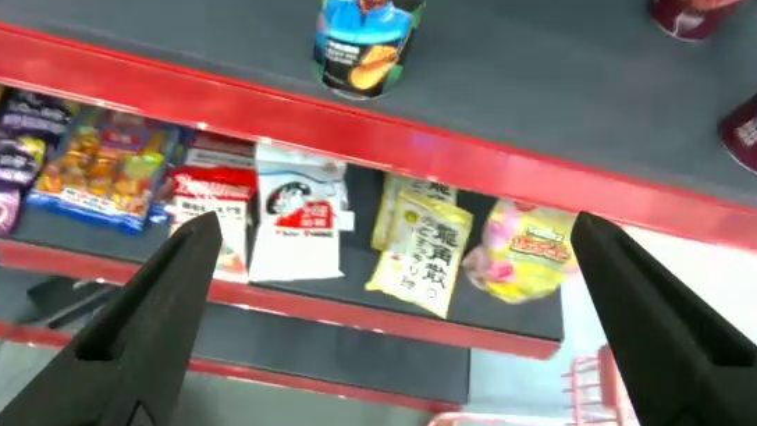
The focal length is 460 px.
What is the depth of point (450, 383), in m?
1.080
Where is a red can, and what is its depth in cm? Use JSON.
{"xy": [689, 14], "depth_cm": 42.5}
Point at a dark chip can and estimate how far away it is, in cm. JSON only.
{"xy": [368, 21], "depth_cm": 26.5}
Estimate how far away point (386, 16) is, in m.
0.261
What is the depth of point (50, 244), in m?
0.659
